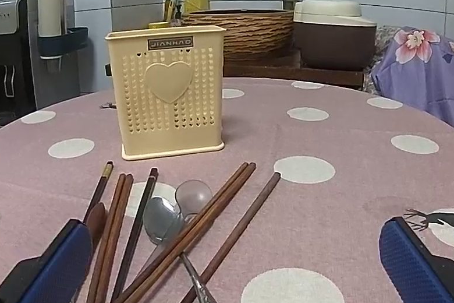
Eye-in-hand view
### Can you estimate how wide the beige perforated utensil holder at (164, 73) actually is (millimeters)?
Close to 130 mm.

### Tell me which of the beige perforated utensil holder at (164, 73) and the brown chopstick at (206, 217) sits nearer to the lens.
The brown chopstick is nearer the lens.

